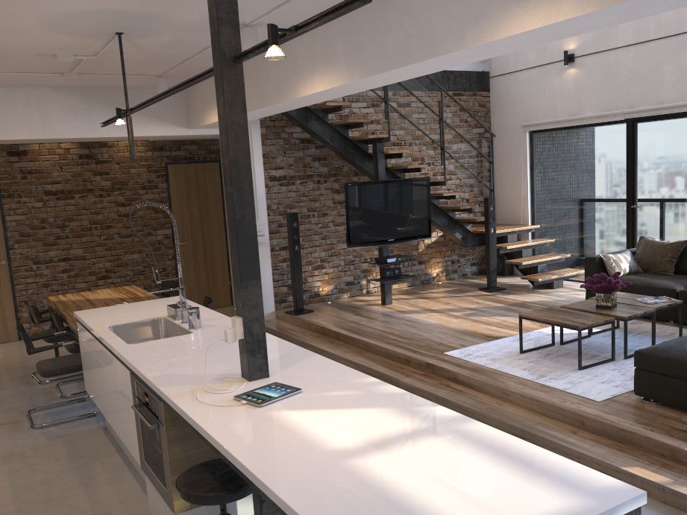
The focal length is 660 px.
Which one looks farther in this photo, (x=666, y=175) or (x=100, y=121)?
(x=666, y=175)

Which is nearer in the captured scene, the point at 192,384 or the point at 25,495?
the point at 192,384

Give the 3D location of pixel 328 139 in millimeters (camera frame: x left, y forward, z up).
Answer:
(176, 7860, 1392)

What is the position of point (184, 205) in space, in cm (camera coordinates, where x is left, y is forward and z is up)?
(222, 929, 73)

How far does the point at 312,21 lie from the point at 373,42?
2.02 m

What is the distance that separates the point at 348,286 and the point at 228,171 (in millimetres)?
5874

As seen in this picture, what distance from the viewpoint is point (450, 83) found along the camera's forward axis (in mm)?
9305

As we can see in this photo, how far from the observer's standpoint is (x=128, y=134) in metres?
4.65

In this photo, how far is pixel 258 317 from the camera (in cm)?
300

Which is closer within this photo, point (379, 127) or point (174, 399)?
point (174, 399)

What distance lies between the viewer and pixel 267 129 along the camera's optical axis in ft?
26.1

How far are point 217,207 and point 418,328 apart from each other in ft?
13.3

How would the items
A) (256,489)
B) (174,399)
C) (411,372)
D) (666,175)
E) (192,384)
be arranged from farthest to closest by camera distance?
(666,175)
(411,372)
(192,384)
(174,399)
(256,489)

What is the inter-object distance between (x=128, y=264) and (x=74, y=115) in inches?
103

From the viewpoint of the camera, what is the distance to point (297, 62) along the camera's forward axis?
5.11 m

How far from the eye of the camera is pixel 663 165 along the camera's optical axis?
7.56 m

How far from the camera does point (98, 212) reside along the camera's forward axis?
872 cm

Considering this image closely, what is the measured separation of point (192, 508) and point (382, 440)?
4.43ft

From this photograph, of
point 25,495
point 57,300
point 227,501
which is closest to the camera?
point 227,501

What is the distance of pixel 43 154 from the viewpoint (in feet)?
27.4

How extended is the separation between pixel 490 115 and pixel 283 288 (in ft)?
13.4

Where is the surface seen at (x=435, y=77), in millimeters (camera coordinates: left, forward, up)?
(-1263, 9156, 2482)

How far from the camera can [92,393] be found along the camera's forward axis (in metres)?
4.84
